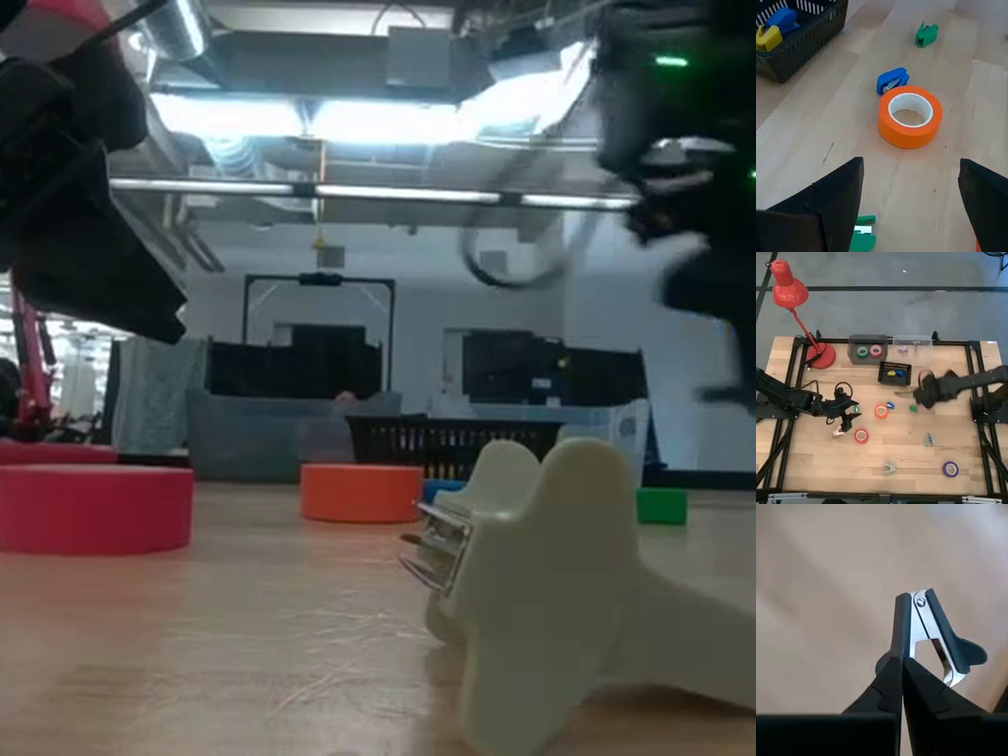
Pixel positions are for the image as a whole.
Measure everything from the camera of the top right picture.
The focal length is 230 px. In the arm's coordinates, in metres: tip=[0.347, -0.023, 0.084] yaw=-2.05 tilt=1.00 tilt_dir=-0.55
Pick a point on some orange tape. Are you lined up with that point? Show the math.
Orange tape: at (908, 116)
Where the gripper would land if it went straight down: (888, 221)
Offset right in the image ≈ 0.021 m
Offset up in the image ≈ 0.107 m
Image right, in the arm's axes = (cos(yaw), sin(yaw)) = (cos(-2.05), sin(-2.05)) = (-0.461, -0.887)
Image up, in the arm's axes = (-sin(yaw), cos(yaw)) = (0.887, -0.461)
Move = offset right * image right + offset up * image up = 0.021 * (-0.461, -0.887) + 0.107 * (0.887, -0.461) = (0.085, -0.068) m
Goal = tip + move = (0.347, -0.023) + (0.085, -0.068) = (0.432, -0.091) m
Length of the move = sqrt(0.085^2 + (-0.068)^2) = 0.109 m
Lined up (within 0.02 m)? 0.109 >= 0.02, so no
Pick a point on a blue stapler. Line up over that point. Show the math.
Blue stapler: at (892, 79)
Where the gripper would land if it went straight down: (888, 221)
Offset right in the image ≈ 0.001 m
Offset up in the image ≈ 0.144 m
Image right, in the arm's axes = (cos(yaw), sin(yaw)) = (cos(-2.05), sin(-2.05)) = (-0.461, -0.887)
Image up, in the arm's axes = (-sin(yaw), cos(yaw)) = (0.887, -0.461)
Move = offset right * image right + offset up * image up = 0.001 * (-0.461, -0.887) + 0.144 * (0.887, -0.461) = (0.127, -0.067) m
Goal = tip + move = (0.347, -0.023) + (0.127, -0.067) = (0.474, -0.090) m
Length of the move = sqrt(0.127^2 + (-0.067)^2) = 0.144 m
Lined up to begin with (within 0.02 m)? 0.144 >= 0.02, so no
